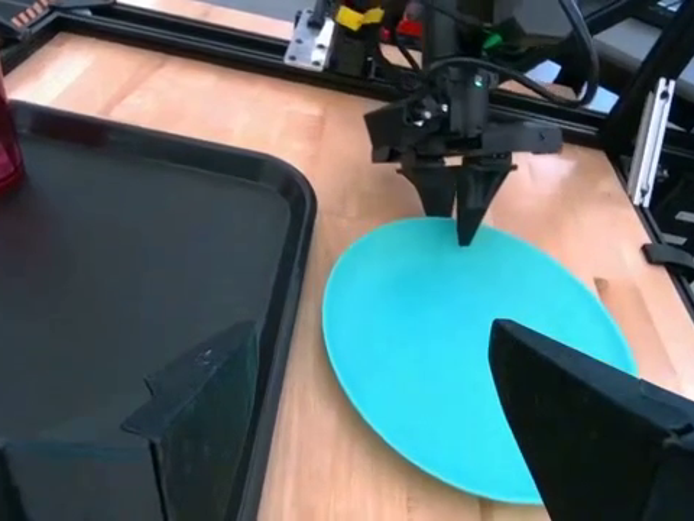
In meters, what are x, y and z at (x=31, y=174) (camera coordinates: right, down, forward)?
(-0.271, -0.074, 0.388)

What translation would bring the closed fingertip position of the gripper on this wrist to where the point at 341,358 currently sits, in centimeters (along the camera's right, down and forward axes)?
(-1.0, 4.8, 21.6)

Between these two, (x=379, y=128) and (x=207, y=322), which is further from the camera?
(x=379, y=128)

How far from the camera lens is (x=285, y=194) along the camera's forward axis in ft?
1.416

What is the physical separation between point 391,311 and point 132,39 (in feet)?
1.541

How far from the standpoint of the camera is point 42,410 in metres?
0.266

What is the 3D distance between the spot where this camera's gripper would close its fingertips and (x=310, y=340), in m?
0.235

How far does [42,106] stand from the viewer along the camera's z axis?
1.368ft

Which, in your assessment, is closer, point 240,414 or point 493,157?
point 240,414

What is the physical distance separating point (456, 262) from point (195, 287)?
0.225 metres

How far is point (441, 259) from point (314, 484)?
0.738 ft

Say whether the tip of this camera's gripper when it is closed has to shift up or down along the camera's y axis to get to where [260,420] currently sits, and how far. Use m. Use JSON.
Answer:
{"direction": "down", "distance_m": 0.076}

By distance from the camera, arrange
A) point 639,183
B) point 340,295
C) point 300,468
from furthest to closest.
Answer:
point 639,183 → point 340,295 → point 300,468

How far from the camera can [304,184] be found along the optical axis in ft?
1.375

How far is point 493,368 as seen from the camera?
104mm

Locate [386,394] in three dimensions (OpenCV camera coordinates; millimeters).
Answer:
(27, 91, 319)

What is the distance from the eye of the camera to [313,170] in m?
0.475

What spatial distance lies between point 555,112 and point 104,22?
59.3cm

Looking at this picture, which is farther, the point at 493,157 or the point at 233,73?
the point at 233,73

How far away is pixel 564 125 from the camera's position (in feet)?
2.047

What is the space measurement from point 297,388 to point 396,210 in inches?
8.51

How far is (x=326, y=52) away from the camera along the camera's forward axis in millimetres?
592

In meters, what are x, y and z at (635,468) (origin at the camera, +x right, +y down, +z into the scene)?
(0.038, 0.027, 0.062)

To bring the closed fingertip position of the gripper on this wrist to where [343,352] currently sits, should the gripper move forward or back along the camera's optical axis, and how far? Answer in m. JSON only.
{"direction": "forward", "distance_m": 0.221}

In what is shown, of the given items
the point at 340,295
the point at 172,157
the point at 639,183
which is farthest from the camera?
the point at 639,183

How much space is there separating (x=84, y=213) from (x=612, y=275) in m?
0.483

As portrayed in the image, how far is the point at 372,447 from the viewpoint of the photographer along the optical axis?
29.7 cm
